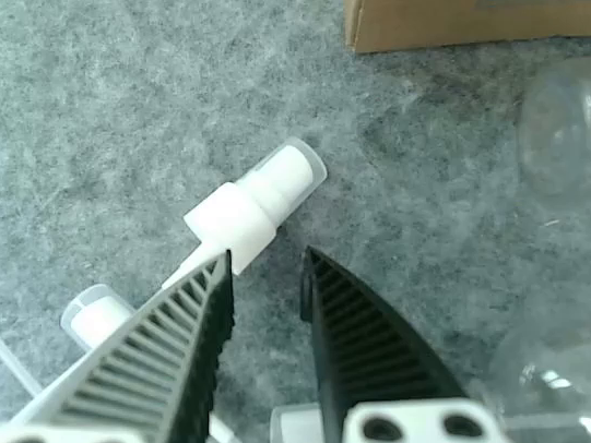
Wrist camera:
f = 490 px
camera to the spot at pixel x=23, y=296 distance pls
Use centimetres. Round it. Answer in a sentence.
Looking through the camera, the spot at pixel x=23, y=296 is about 15 cm away.
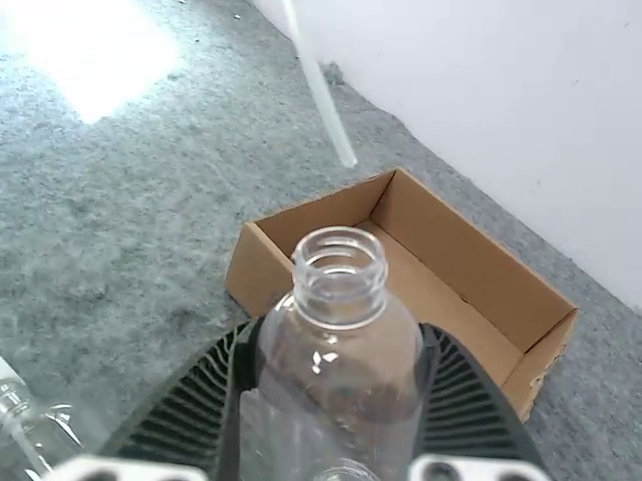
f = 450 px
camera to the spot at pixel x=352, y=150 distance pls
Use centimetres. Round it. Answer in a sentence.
Looking through the camera, the spot at pixel x=352, y=150 is about 39 cm away.
